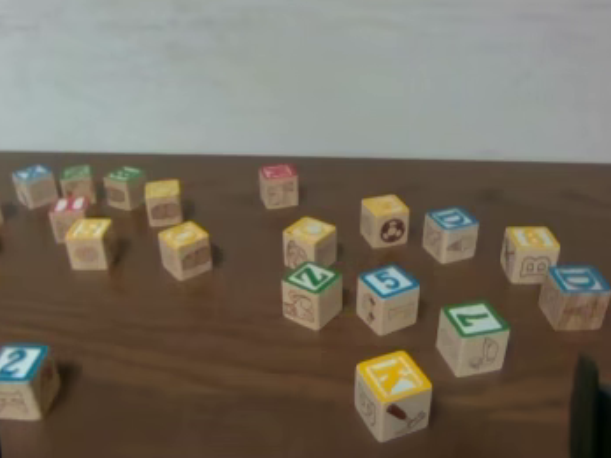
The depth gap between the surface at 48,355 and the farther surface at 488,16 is 23 cm.
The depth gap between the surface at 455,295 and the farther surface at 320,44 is 17 cm.
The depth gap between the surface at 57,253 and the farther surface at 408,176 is 12 cm.
